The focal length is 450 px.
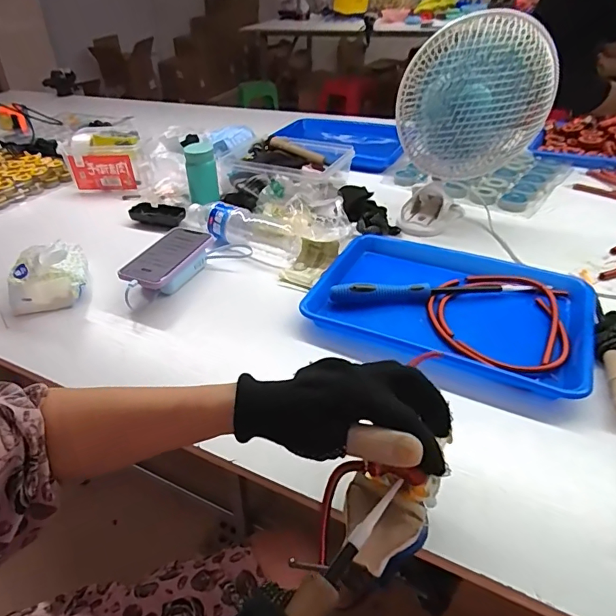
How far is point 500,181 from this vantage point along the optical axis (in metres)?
0.995

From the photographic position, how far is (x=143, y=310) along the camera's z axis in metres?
0.637

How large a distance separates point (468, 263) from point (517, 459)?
0.336m

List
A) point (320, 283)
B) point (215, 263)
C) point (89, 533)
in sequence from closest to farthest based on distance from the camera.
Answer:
point (320, 283) → point (215, 263) → point (89, 533)

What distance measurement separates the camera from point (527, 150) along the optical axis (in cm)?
113.1

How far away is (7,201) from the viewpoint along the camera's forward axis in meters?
0.882

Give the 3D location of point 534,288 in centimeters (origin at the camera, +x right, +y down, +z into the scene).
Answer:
(30.8, -2.5, 68.3)

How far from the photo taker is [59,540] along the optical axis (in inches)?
41.91

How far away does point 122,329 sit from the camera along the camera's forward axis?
593 mm

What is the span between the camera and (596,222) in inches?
34.67

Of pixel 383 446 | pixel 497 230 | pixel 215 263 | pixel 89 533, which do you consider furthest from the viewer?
pixel 89 533

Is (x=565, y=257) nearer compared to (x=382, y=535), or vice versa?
(x=382, y=535)

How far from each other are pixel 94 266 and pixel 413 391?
0.579 m

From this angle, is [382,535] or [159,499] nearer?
[382,535]

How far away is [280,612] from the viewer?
0.822 ft

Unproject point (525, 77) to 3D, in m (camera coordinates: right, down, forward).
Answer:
(0.288, -0.314, 0.678)

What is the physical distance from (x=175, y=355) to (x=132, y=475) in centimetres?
75.3

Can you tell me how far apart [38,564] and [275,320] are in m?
0.986

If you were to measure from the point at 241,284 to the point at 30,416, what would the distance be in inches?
17.24

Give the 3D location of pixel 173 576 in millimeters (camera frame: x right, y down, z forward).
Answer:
(-150, 296, 464)

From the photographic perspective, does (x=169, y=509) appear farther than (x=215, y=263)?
Yes

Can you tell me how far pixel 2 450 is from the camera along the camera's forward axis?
26.5cm

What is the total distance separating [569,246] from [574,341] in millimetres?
266
